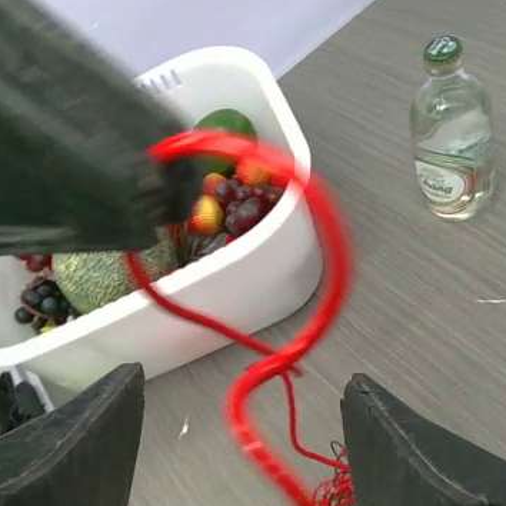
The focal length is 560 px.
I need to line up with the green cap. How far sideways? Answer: Right by 13.9 cm.
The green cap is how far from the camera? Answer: 39.6 cm.
